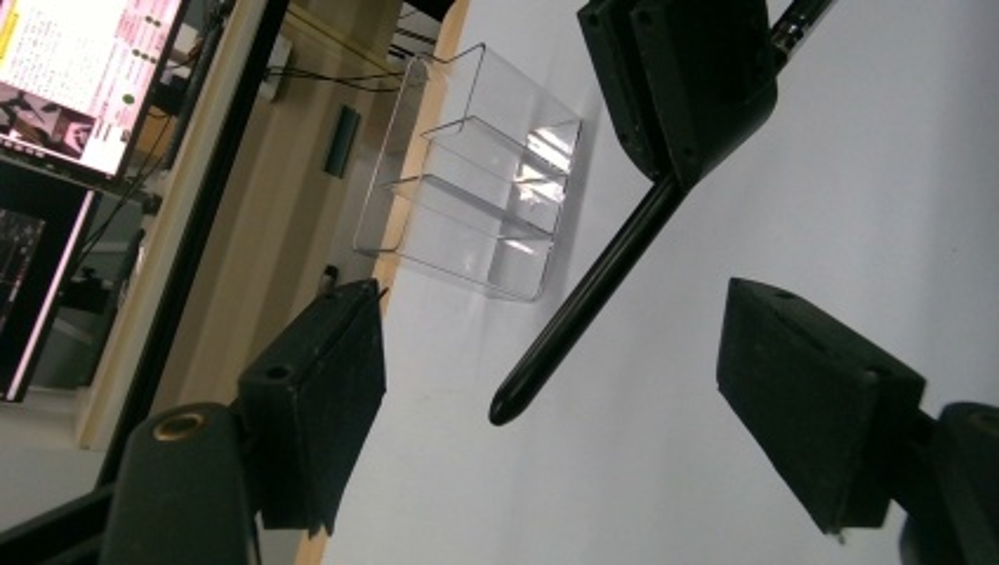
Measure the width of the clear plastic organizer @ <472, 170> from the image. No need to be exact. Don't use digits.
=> Four inches.
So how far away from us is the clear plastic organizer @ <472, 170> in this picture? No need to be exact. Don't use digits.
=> Eleven inches.
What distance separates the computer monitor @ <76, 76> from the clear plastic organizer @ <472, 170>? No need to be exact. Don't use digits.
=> Sixty-six inches.
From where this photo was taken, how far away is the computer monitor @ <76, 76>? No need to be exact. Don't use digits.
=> Fifty-five inches.
